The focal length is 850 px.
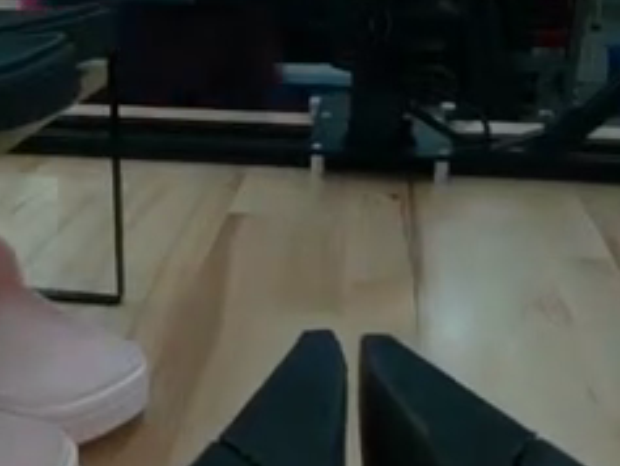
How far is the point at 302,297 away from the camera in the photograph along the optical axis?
533 millimetres

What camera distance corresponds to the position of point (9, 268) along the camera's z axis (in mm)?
479

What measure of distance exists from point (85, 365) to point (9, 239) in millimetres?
234

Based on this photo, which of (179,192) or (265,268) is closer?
(265,268)

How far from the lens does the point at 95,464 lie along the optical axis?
1.208 ft

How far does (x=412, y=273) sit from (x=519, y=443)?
1.669ft

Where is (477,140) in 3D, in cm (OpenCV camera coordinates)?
(15.6, -8.7, 80.4)

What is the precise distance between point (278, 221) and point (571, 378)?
0.273 m

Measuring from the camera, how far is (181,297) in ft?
1.711

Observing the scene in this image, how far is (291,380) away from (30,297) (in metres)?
0.404

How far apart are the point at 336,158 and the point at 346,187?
49mm

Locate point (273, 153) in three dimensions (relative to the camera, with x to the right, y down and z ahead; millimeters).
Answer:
(-35, -75, 799)

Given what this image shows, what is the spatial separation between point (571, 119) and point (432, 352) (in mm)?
374

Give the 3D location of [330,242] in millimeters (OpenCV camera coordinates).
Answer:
(15, 7, 623)

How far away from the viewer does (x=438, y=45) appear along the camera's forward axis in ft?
2.440

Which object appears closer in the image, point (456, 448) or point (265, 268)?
point (456, 448)

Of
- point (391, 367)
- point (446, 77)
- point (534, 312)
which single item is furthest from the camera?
point (446, 77)

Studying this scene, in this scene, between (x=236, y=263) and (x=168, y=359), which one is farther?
(x=236, y=263)

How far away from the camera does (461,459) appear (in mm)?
72

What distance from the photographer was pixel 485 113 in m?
0.808

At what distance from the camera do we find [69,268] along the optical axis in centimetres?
55.2

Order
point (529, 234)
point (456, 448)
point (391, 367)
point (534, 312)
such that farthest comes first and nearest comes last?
point (529, 234) → point (534, 312) → point (391, 367) → point (456, 448)

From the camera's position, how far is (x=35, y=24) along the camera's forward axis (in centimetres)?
38.7
